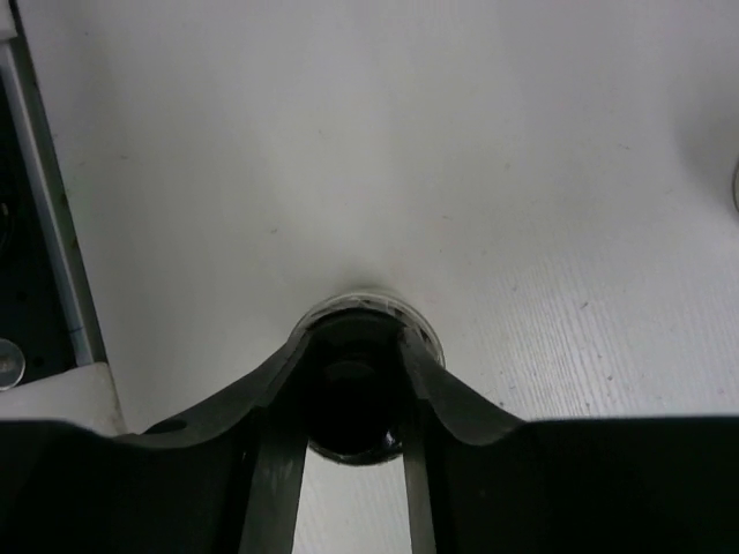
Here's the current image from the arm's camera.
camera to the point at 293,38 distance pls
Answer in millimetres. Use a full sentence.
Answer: The camera is separated from the point at 293,38 by 264 mm.
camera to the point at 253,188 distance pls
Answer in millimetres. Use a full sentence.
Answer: The camera is separated from the point at 253,188 by 264 mm.
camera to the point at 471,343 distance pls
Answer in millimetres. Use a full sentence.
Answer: The camera is separated from the point at 471,343 by 259 mm.
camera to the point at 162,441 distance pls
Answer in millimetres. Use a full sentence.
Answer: The camera is separated from the point at 162,441 by 62 mm.
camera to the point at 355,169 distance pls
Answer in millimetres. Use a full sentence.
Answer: The camera is separated from the point at 355,169 by 262 mm.
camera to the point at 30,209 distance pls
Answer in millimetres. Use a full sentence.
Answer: The camera is separated from the point at 30,209 by 262 mm.
